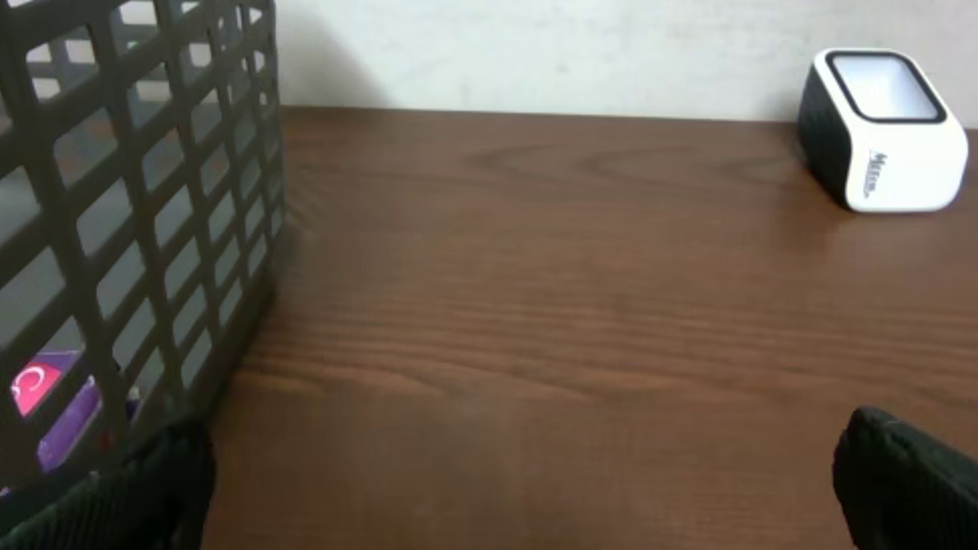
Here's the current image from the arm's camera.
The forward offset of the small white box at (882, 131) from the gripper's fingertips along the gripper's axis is 0.361 m.
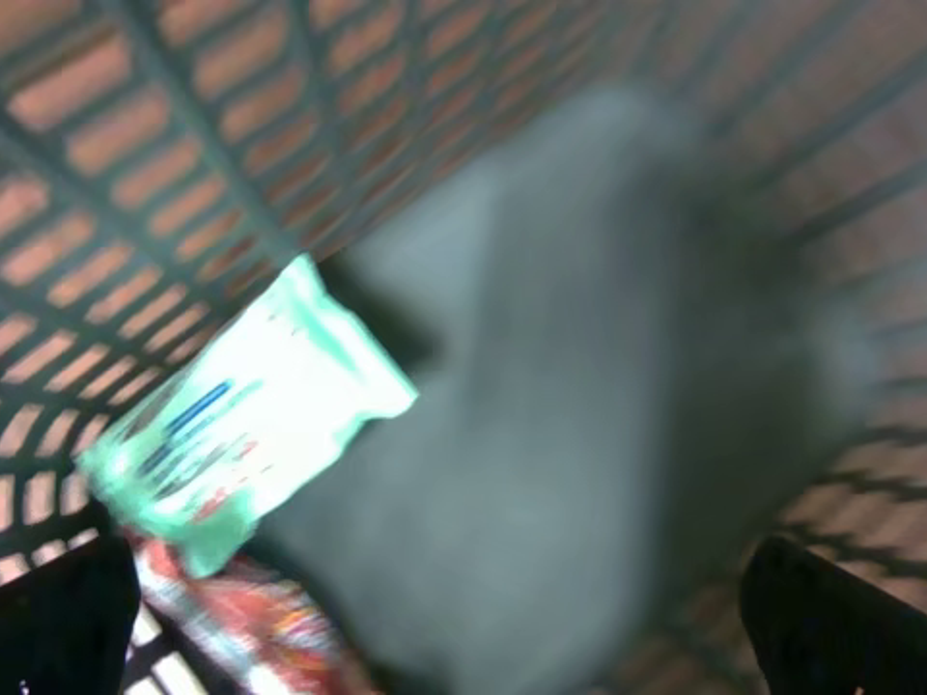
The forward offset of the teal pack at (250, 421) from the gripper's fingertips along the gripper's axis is 0.145 m.
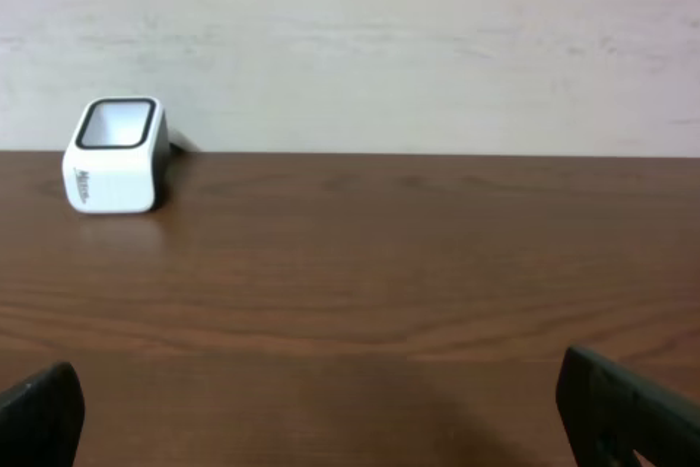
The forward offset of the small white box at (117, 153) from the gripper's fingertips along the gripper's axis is 0.371 m.
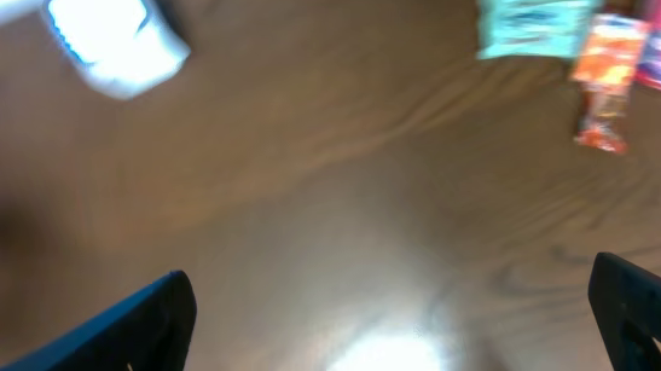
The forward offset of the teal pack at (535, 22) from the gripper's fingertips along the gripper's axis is 0.392 m.
